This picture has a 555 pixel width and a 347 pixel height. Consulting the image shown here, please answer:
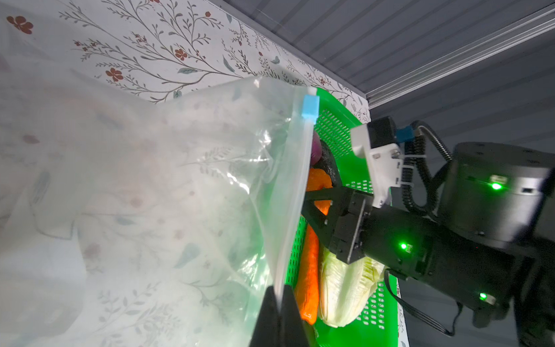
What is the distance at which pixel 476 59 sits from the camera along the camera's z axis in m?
0.544

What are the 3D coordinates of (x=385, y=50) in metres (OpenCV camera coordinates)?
(0.268, -0.285, 0.549)

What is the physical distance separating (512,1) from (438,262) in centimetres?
56.7

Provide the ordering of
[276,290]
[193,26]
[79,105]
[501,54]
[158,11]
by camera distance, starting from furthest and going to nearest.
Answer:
[501,54] → [193,26] → [158,11] → [79,105] → [276,290]

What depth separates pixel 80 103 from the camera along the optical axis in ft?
0.728

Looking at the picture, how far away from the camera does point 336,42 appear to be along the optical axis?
51.5cm

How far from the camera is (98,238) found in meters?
0.213

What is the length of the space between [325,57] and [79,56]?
0.493 meters

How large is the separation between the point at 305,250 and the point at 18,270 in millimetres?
313

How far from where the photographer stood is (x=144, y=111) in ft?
0.851

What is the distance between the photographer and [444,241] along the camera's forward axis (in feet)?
0.622

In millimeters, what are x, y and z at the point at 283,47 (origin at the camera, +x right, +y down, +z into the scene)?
(14, -251, 473)

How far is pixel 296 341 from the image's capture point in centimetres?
6.6

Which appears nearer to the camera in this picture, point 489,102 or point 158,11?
point 158,11

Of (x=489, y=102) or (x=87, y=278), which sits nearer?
(x=87, y=278)

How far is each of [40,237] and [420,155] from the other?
35.6 cm

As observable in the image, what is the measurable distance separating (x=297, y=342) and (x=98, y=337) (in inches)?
9.13

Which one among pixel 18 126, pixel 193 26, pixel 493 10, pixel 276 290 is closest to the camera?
pixel 276 290

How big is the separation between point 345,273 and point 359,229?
0.139 m

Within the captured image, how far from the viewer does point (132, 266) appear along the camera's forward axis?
226 mm

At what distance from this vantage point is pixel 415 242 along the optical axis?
0.202 meters

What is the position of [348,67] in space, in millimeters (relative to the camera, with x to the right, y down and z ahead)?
(192, -269, 602)

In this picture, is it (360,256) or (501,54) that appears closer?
(360,256)
